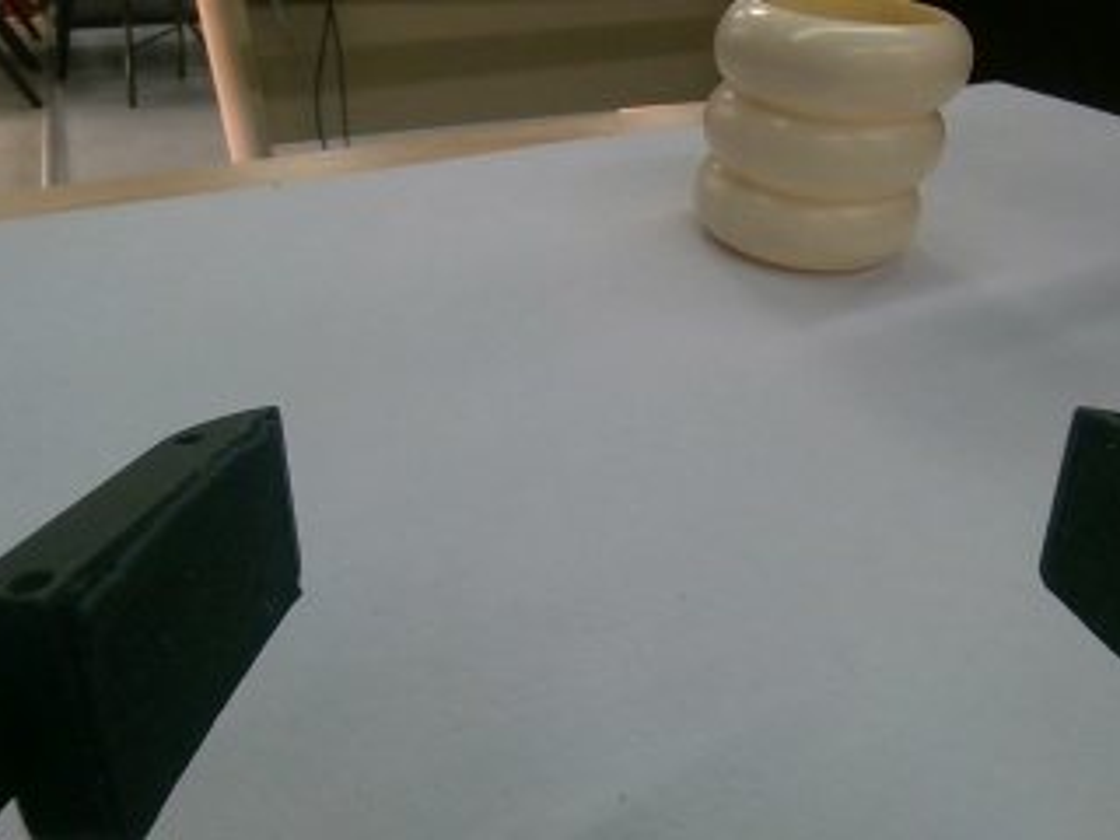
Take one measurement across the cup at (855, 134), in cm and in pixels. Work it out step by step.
True size ≈ 10.0 cm
Edge pixels: (704, 116), (943, 145)
Size in pixels = √((943 − 704)² + (145 − 116)²) = 241 px
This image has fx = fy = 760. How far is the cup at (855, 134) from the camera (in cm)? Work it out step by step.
Depth = focal length × true size ÷ size in pixels = 760 × 10.0 ÷ 241 = 31.5 cm
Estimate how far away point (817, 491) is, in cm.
22.4
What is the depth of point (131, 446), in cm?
22.3
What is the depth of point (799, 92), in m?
0.292
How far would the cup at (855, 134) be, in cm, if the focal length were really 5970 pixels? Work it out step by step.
Depth = focal length × true size ÷ size in pixels = 5970 × 10.0 ÷ 241 = 247.7 cm
